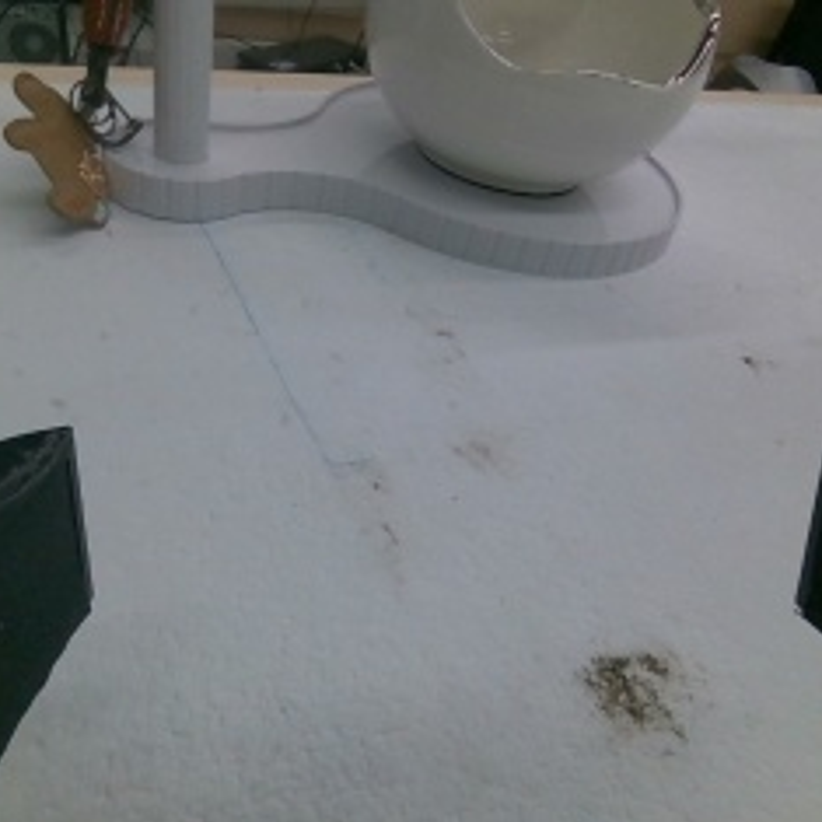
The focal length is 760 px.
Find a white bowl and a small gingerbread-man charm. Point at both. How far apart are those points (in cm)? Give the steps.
White bowl: pixel (540, 89), depth ≈ 25.8 cm
Small gingerbread-man charm: pixel (50, 134), depth ≈ 25.4 cm
Gap in the image plane ≈ 16.6 cm
Depth gap = 25.8 - 25.4 = 0.4 cm
Distance = √(gap in the image plane² + depth gap²) = √(16.6² + 0.4²) = 16.6 cm
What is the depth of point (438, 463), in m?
0.207
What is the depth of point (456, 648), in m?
0.165
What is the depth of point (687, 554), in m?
0.199
